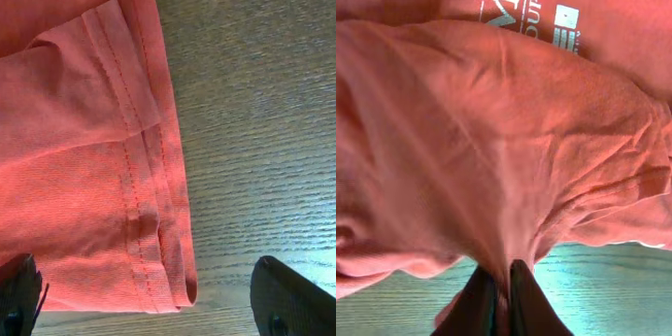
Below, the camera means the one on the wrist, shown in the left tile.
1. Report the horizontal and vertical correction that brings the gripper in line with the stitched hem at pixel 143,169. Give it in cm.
left: 0.1 cm, up: 0.2 cm
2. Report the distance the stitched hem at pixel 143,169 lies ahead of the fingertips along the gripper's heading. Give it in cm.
around 5.8 cm
